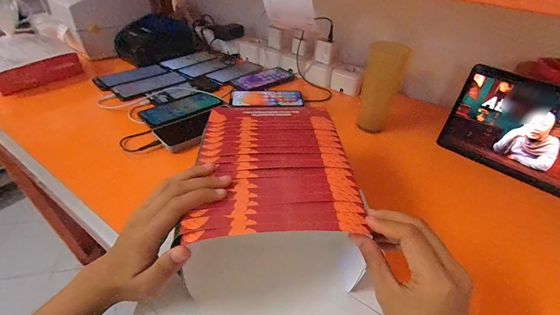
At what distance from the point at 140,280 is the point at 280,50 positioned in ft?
2.334

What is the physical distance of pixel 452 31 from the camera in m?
0.619

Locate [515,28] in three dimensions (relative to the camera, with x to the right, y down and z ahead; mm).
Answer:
(488, -266, 554)

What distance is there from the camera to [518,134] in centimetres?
45.7

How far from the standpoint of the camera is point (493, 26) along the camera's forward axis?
575 millimetres

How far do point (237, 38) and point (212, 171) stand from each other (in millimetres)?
720

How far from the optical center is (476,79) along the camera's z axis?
473 millimetres

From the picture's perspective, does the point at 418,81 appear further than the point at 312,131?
Yes

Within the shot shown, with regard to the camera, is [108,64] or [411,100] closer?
[411,100]

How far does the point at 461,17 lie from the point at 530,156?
0.340 m

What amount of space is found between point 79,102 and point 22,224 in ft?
3.135

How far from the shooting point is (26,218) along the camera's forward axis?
1308 mm

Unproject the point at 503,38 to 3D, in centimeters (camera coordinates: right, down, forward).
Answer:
(47.7, -25.4, 57.3)

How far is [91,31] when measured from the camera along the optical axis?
78.0cm

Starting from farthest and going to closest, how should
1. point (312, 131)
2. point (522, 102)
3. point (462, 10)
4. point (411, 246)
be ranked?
point (462, 10) → point (522, 102) → point (312, 131) → point (411, 246)

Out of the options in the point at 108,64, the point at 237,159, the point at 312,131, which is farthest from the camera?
the point at 108,64

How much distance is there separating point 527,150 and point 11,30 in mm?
1157

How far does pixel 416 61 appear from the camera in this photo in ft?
2.257

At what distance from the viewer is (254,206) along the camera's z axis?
10.18 inches

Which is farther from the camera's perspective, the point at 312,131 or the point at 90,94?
the point at 90,94

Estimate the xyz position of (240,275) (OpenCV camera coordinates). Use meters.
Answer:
(-0.048, 0.144, 0.341)

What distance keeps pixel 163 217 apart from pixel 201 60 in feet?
2.282

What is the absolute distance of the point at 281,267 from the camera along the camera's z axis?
0.351 metres
